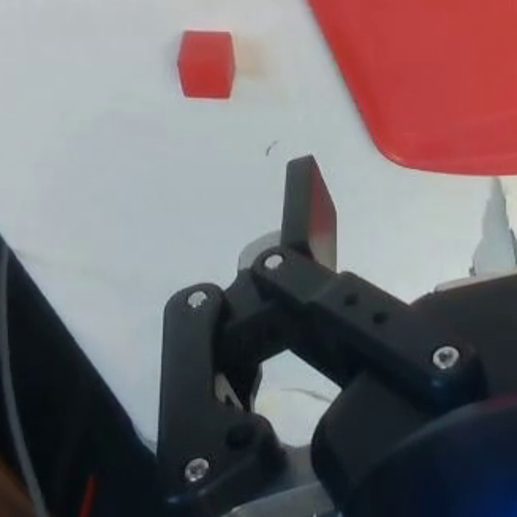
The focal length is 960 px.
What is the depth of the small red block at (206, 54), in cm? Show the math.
Actual size ≈ 3.9 cm
Endpoints: (204, 96), (208, 31)
Size in the image = √((208 − 204)² + (96 − 31)²) = 65 px
Depth = focal length × actual size / size in the image = 960 × 3.9 / 65 = 57.6 cm
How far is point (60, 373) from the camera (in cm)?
132.8
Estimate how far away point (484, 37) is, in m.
0.576
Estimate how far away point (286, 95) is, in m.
0.617
